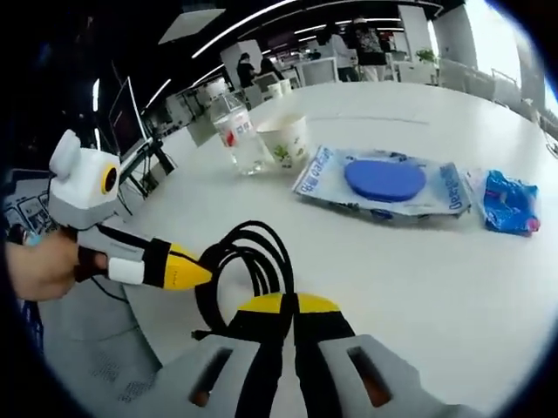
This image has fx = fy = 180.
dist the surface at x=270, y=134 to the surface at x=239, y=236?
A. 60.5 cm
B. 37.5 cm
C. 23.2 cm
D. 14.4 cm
D.
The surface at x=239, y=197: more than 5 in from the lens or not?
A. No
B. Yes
B.
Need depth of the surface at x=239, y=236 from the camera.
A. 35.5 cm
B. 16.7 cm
B.
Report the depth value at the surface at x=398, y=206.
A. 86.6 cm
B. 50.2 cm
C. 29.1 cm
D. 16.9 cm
D.
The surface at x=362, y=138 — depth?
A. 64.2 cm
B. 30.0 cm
B.
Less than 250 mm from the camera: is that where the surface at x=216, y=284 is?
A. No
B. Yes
B.
